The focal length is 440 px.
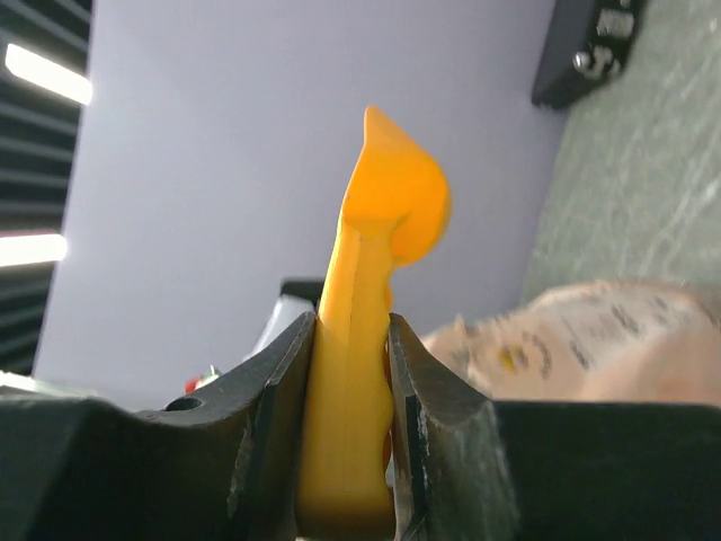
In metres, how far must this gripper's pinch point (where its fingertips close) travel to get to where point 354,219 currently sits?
0.039

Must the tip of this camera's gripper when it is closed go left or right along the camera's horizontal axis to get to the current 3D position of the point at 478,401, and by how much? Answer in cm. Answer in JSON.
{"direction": "right", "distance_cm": 2.4}

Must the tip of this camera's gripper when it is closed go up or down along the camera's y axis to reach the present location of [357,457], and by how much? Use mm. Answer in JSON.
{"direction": "down", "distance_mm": 24}

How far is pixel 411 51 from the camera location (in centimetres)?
79.8

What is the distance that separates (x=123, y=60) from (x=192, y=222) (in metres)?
0.319

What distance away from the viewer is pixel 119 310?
851 mm

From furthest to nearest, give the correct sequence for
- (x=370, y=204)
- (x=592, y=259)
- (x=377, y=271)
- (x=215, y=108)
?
(x=215, y=108)
(x=592, y=259)
(x=370, y=204)
(x=377, y=271)

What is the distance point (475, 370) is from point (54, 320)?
893mm

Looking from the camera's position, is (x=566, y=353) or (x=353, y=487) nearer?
(x=353, y=487)

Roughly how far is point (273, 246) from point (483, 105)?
1.532ft

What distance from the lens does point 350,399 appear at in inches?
4.29

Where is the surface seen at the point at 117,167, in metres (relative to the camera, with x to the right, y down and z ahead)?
(-0.471, -0.189, 0.823)

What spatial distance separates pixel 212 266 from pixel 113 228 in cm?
20.3

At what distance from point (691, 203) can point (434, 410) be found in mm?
448

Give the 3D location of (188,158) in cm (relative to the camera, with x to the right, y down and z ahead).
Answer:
(-33.5, -20.5, 82.0)

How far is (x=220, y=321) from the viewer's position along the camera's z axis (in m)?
0.852

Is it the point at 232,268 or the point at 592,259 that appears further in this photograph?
the point at 232,268

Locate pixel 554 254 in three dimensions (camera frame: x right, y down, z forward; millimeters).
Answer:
(286, -22, 677)

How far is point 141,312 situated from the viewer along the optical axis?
0.852m

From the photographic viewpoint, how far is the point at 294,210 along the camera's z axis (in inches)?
32.45

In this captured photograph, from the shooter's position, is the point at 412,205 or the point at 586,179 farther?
the point at 586,179

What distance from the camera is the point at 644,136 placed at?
0.503 m

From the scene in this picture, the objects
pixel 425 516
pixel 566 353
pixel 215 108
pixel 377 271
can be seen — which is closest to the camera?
pixel 425 516

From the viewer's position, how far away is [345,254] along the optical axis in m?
0.149

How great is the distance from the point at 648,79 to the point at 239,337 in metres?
0.762

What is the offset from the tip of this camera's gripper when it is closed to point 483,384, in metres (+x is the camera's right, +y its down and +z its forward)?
(0.076, 0.053, 0.121)

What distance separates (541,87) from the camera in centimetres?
73.1
